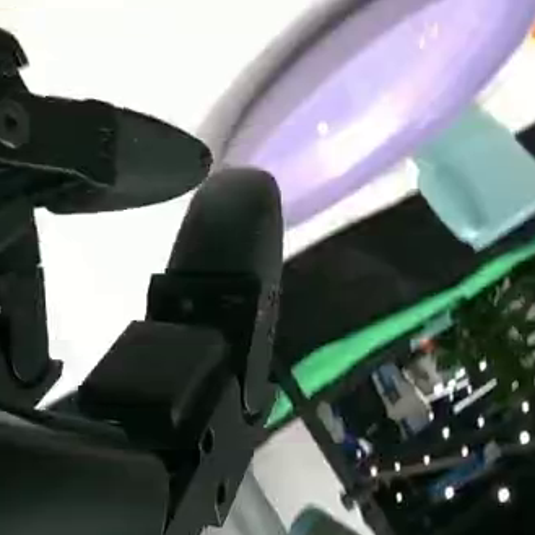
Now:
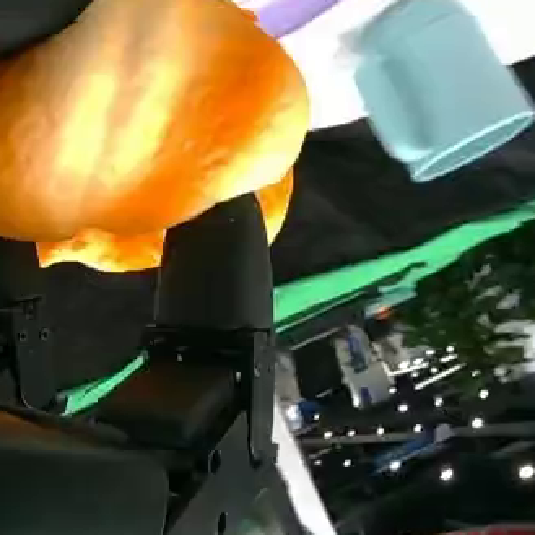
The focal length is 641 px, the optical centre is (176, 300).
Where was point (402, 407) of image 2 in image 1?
[445, 432]
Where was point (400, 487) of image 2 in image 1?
[458, 514]
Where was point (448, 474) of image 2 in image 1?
[504, 494]
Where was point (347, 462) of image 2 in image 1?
[398, 497]
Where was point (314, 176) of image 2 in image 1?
[361, 241]
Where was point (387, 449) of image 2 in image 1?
[437, 478]
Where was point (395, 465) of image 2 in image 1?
[449, 493]
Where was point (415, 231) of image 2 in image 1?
[452, 270]
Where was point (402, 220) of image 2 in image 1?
[440, 264]
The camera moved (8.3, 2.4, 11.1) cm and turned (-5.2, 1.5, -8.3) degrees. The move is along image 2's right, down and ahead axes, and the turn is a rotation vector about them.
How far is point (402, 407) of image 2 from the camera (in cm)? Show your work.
Same point in image 1: (445, 432)
Lens distortion: small
With the camera's turn undone = (445, 432) rotated by (5.2, -1.5, 8.3) degrees = (404, 407)
Parallax in x = 404 − 402 = 2 px, too small to triangulate
Depth ≈ 515.8 cm
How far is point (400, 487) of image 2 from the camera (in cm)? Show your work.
Same point in image 1: (458, 514)
Lens distortion: small
With the camera's turn undone = (458, 514) rotated by (5.2, -1.5, 8.3) degrees = (402, 485)
Parallax in x = 402 − 400 = 2 px, too small to triangulate
Depth ≈ 532.5 cm
